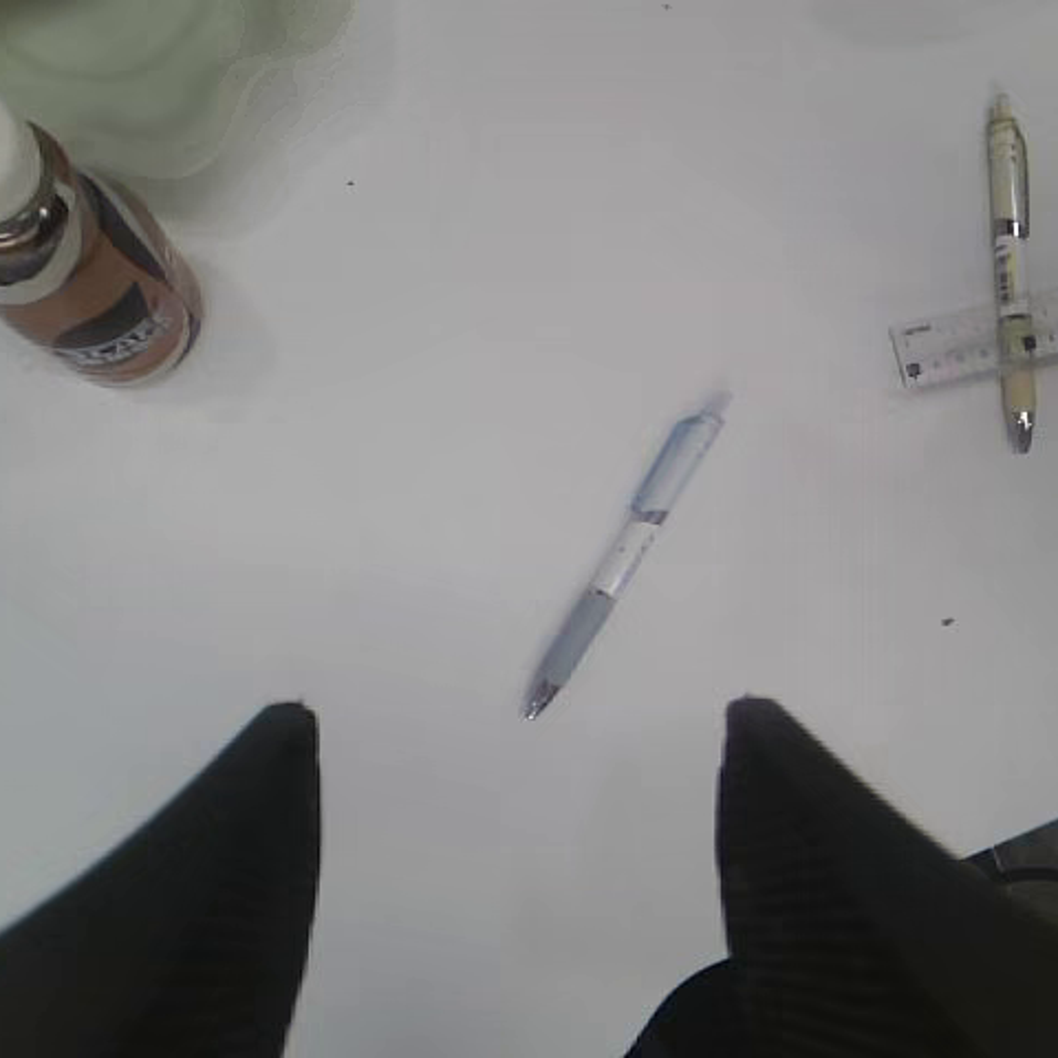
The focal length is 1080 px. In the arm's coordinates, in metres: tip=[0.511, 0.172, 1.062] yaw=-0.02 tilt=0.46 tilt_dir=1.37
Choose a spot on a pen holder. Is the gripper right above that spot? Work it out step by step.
Pen holder: at (139, 82)
Spot straight below the gripper: (439, 643)
Error right in the picture ≈ -0.119 m
Error up in the picture ≈ 0.216 m
Picture right, in the arm's axes = (cos(yaw), sin(yaw)) = (cos(-0.02), sin(-0.02)) = (1.000, -0.020)
Picture up, in the arm's axes = (-sin(yaw), cos(yaw)) = (0.020, 1.000)
Move = error right × picture right + error up × picture up = -0.119 × (1.000, -0.020) + 0.216 × (0.020, 1.000) = (-0.115, 0.218) m
New position = tip + move = (0.511, 0.172) + (-0.115, 0.218) = (0.396, 0.390) m
Distance to move = √((-0.115)² + 0.218²) = 0.246 m
Lined up (within 0.02 m)? 0.246 ≥ 0.02, so no
